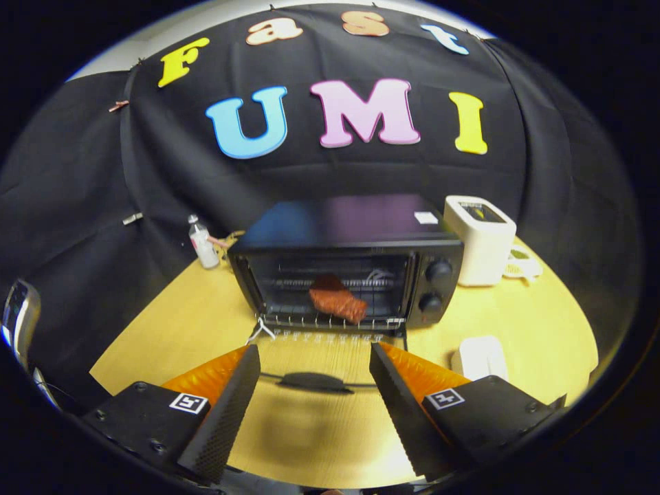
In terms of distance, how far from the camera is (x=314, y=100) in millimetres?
618

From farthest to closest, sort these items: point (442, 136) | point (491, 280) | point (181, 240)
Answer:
1. point (181, 240)
2. point (442, 136)
3. point (491, 280)

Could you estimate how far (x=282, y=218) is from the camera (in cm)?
38.6

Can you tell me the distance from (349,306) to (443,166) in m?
0.696

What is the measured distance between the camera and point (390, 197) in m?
0.437

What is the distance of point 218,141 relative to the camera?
69.7 cm

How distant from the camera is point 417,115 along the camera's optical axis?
0.619 metres

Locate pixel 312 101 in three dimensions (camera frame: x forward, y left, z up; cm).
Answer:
(62.1, 4.7, 58.3)

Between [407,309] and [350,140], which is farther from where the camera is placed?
[350,140]

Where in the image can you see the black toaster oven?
[346, 265]

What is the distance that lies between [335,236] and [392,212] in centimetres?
12.3

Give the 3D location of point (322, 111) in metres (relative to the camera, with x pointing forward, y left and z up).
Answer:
(0.639, 0.013, 0.539)

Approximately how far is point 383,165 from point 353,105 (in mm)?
269

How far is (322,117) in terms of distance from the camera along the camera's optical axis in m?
0.653

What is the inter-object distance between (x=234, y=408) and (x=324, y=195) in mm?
785

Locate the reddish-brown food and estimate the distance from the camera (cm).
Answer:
(337, 298), 35.1 cm

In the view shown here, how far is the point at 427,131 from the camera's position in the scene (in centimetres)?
64.5

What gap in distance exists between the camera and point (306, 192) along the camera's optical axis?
791 millimetres

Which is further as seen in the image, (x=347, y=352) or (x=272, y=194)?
(x=272, y=194)

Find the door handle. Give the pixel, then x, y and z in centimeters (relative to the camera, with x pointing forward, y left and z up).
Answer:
[312,380], at (24.8, 2.0, -20.1)
